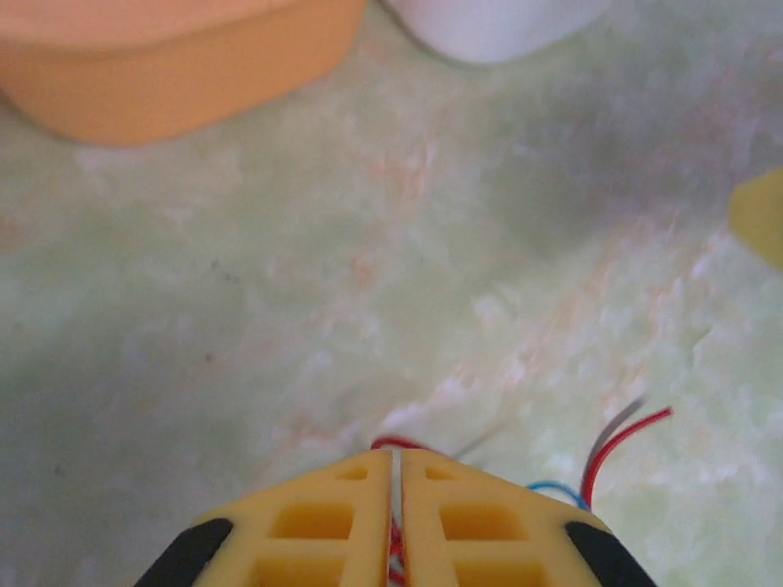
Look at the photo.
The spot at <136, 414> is zero millimetres above the tabletop.
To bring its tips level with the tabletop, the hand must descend seventy-nine millimetres.
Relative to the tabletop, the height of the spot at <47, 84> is forty-four millimetres.
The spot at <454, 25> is twenty-five millimetres above the tabletop.
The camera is one hundred seventy-four millimetres above the tabletop.
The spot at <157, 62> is fifty-four millimetres above the tabletop.
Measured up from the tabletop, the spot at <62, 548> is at zero millimetres.
